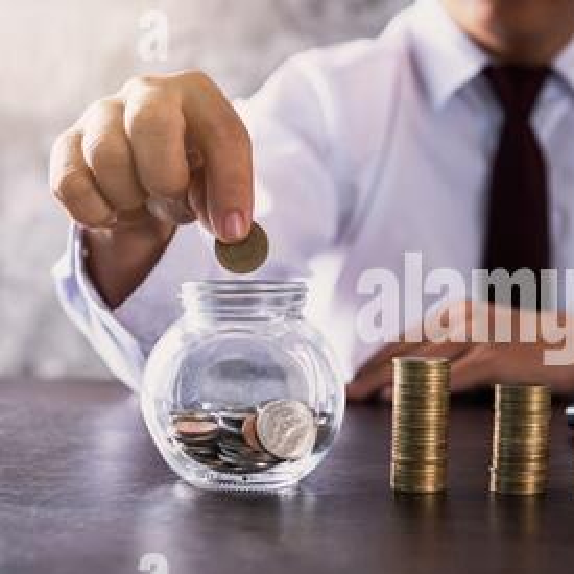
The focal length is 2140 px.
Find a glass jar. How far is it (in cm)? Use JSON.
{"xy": [243, 387], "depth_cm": 81.7}
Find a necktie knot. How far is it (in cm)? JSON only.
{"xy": [516, 88], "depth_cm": 146.4}
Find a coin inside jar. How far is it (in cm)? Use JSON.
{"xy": [287, 428], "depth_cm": 80.8}
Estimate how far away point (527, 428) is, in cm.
80.9
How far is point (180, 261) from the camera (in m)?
1.080
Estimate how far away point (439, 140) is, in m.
1.464
